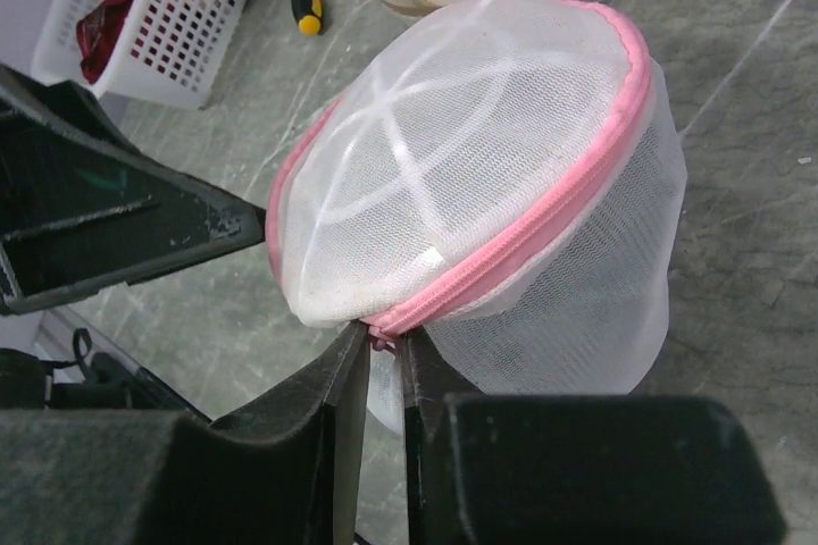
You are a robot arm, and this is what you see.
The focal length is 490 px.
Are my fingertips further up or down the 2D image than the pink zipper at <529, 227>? down
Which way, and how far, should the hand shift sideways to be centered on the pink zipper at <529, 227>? 3.6 cm to the right
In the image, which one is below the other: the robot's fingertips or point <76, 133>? the robot's fingertips
